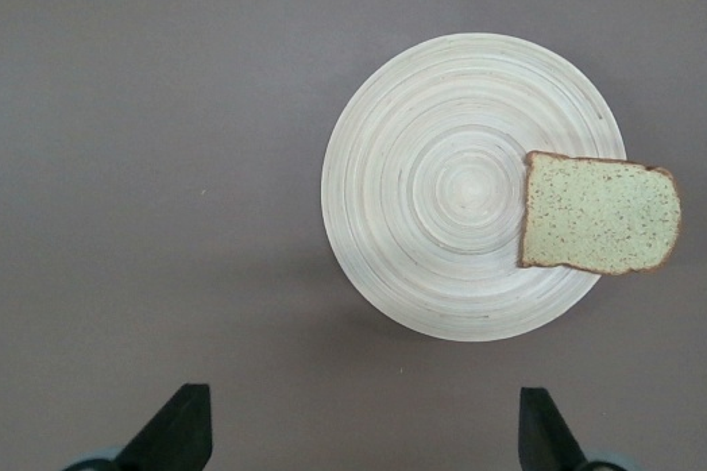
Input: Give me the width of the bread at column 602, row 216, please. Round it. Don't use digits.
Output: fourteen centimetres
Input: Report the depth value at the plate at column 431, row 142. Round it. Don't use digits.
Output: fifty-two centimetres
